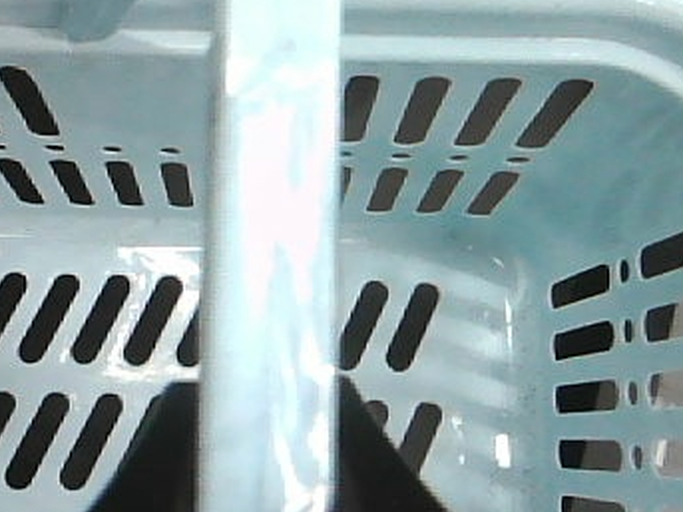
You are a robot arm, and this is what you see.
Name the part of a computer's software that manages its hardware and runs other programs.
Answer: The operating system.
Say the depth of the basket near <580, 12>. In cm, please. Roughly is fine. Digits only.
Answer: 21
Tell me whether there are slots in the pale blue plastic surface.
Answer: Yes, there are many.
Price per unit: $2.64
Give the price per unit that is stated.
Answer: The price per unit is $2.64.
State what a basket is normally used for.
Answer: A basket is normally used for holding and carrying things.
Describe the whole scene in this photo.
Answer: The camera looks down into a pale blue plastic basket with rows of slanted, elongated holes in its base and sides. A shiny, pale vertical bar crosses the view close to the camera, and dark shapes show at the bottom on both sides of it. No items are plainly visible inside the basket.
